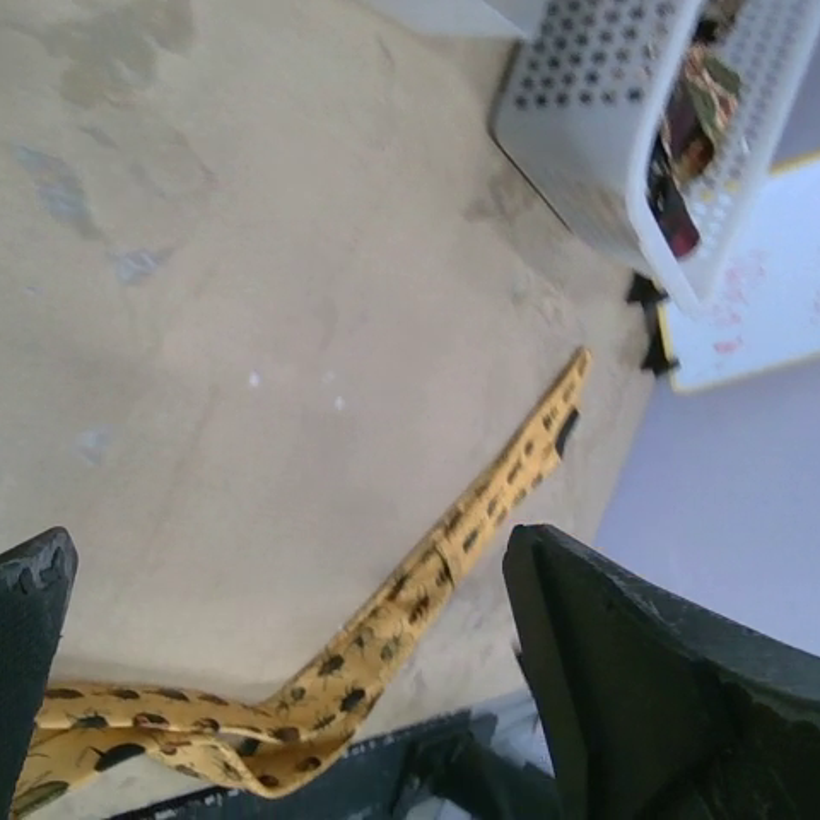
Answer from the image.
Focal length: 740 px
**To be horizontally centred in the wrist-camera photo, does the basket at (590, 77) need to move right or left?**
left

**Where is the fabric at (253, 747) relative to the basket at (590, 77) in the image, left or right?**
left

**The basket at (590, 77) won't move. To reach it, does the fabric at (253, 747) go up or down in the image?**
up

